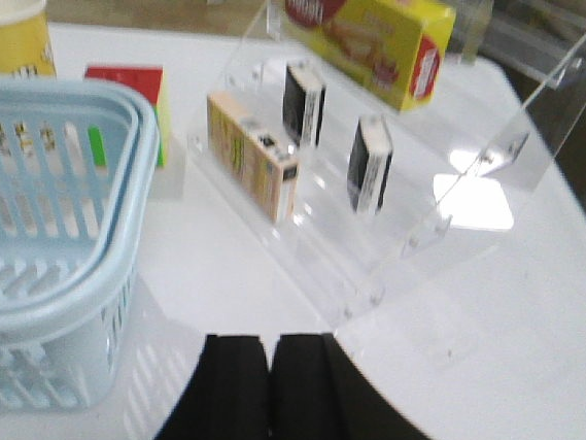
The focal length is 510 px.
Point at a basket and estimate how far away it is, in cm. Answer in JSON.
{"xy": [44, 162], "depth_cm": 42.4}
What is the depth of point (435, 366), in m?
0.449
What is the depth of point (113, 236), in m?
0.284
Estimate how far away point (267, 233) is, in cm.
54.6
